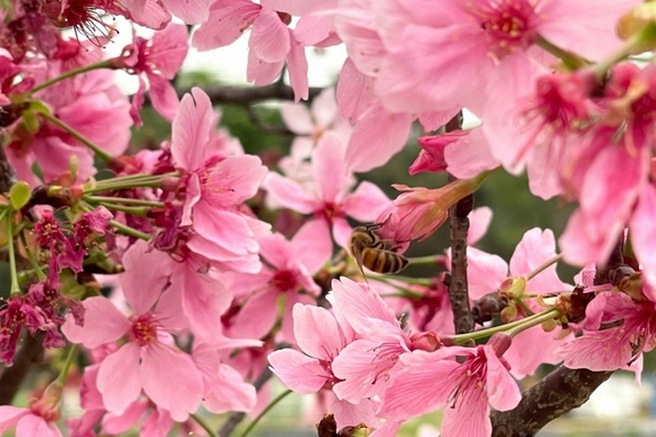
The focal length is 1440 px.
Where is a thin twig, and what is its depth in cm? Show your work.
Position in the image: (460, 255)
Edge pixels: (460, 111), (460, 334)
Apparent size = 334 - 111 = 223 px
Real size: about 4.0 cm
Depth = focal length * real size / apparent size = 1440 * 4.0 / 223 = 25.8 cm
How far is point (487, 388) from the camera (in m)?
0.23
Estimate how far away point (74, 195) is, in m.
0.27
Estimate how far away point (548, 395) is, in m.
0.25
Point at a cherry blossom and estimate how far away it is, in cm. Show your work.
Position in the image: (142, 340)
Edge pixels: (126, 251), (175, 419)
Apparent size = sqrt((175 - 126)^2 + (419 - 251)^2) = 175 px
Real size: about 3.5 cm
Depth = focal length * real size / apparent size = 1440 * 3.5 / 175 = 28.8 cm
